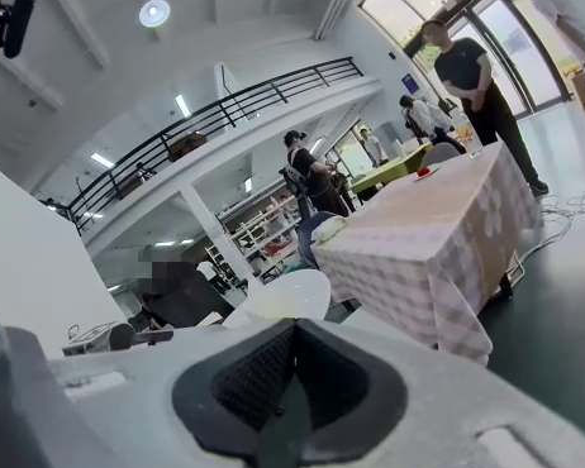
Prompt: What's the camera depth reading for the table at (434, 239)? A rough figure will do. Reply in plain English.
Response: As far as I can tell, the table at (434, 239) is 0.3 meters from the camera.

Prompt: Please report the distance between the lens and the spot at (293, 209). A rough figure will do. Reply in plain English.
Response: The picture puts the spot at (293, 209) at a depth of 3.7 meters.

Prompt: Compute the depth of the spot at (466, 142) in camera coordinates. A rough figure will do. Reply in plain English.
Response: In camera coordinates, the spot at (466, 142) has a depth of 0.5 meters.

